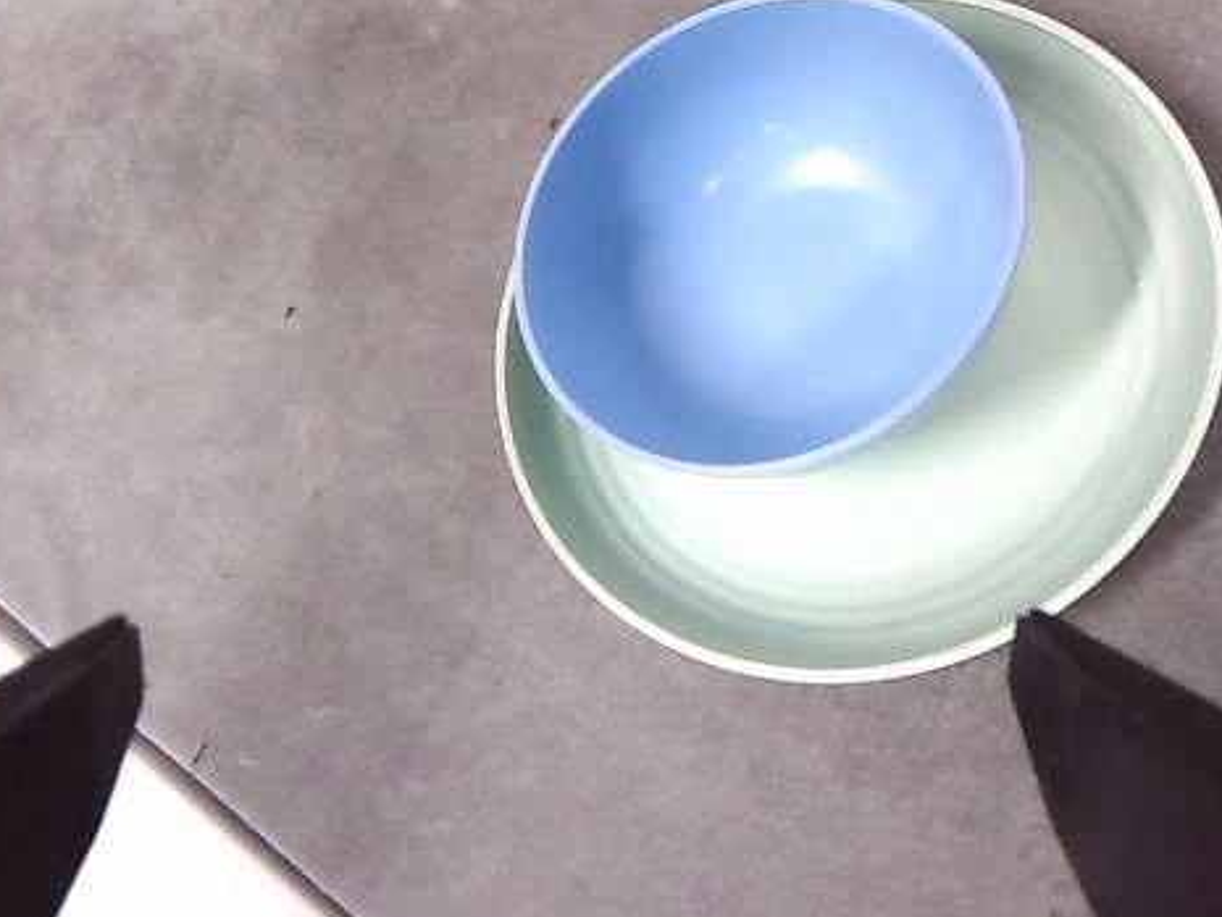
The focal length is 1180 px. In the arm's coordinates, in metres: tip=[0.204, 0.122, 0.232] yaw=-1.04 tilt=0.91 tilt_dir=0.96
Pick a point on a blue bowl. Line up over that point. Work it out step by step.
Blue bowl: pixel (768, 250)
Spot straight below the gripper: (973, 803)
Error right in the picture ≈ -0.036 m
Error up in the picture ≈ 0.157 m
Picture right, in the arm's axes = (cos(yaw), sin(yaw)) = (cos(-1.04), sin(-1.04)) = (0.506, -0.862)
Picture up, in the arm's axes = (-sin(yaw), cos(yaw)) = (0.862, 0.506)
Move = error right · picture right + error up · picture up = -0.036 · (0.506, -0.862) + 0.157 · (0.862, 0.506) = (0.117, 0.110) m
Target = tip + move = (0.204, 0.122) + (0.117, 0.110) = (0.321, 0.232) m
Length of the move = √(0.117² + 0.110²) = 0.161 m
Lined up before moving (within 0.02 m)? 0.161 ≥ 0.02, so no
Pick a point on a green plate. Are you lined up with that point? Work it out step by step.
Green plate: pixel (897, 560)
Spot straight below the gripper: (973, 803)
Error right in the picture ≈ -0.010 m
Error up in the picture ≈ 0.060 m
Picture right, in the arm's axes = (cos(yaw), sin(yaw)) = (cos(-1.04), sin(-1.04)) = (0.506, -0.862)
Picture up, in the arm's axes = (-sin(yaw), cos(yaw)) = (0.862, 0.506)
Move = error right · picture right + error up · picture up = -0.010 · (0.506, -0.862) + 0.060 · (0.862, 0.506) = (0.047, 0.039) m
Target = tip + move = (0.204, 0.122) + (0.047, 0.039) = (0.251, 0.161) m
Length of the move = √(0.047² + 0.039²) = 0.061 m
Lined up (within 0.02 m)? 0.061 ≥ 0.02, so no
